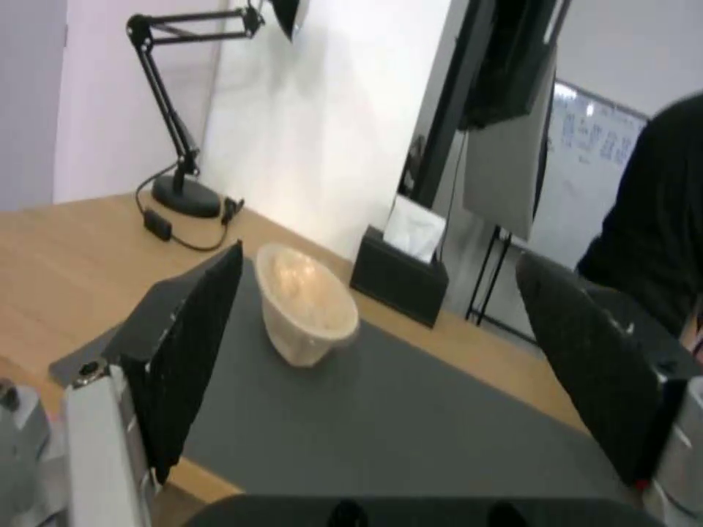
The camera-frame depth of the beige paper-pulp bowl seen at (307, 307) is 567 mm.
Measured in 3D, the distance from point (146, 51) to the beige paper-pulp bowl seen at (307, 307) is 561 mm.
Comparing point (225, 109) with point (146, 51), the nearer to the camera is point (146, 51).
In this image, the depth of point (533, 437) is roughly 560 mm.
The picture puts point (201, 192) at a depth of 834 mm.
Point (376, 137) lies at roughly 890 mm from the camera.
